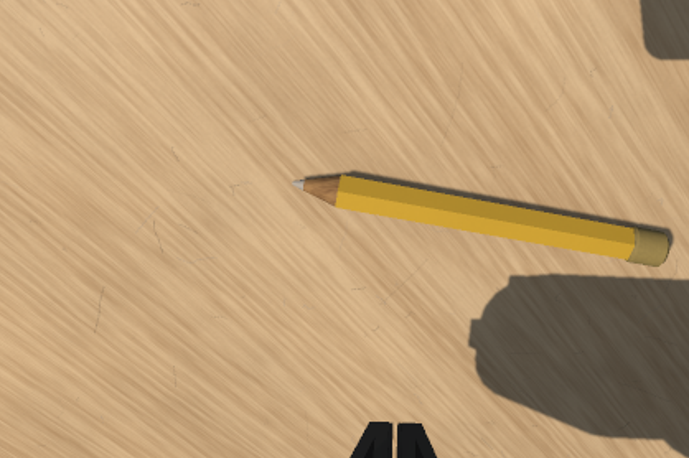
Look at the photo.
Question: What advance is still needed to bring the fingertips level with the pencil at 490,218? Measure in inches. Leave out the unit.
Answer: 2.1

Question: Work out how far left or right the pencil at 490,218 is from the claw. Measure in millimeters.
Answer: 21 to the right

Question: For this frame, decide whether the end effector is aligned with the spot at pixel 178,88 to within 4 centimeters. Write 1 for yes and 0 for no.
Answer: 0

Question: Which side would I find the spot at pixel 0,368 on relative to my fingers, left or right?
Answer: left

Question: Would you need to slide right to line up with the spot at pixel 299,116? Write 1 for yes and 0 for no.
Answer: 0

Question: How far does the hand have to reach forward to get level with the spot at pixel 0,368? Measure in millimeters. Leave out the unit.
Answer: 64

